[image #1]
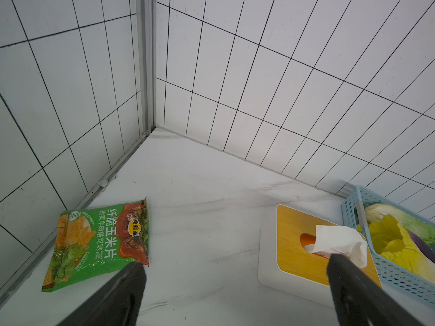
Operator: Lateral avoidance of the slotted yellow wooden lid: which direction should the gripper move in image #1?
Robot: left
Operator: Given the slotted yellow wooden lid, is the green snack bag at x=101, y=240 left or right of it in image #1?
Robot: left
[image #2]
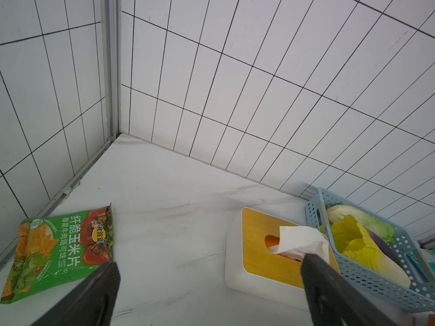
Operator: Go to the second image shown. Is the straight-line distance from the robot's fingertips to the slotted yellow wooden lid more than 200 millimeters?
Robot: yep
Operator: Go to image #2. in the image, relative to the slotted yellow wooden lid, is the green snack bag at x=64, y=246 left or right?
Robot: left
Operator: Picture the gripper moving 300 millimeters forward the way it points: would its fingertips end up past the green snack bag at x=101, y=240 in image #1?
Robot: yep
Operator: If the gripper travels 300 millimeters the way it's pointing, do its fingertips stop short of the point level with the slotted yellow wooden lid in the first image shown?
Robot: nope
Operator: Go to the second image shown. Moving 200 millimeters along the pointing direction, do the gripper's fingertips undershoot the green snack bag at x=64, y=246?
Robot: nope
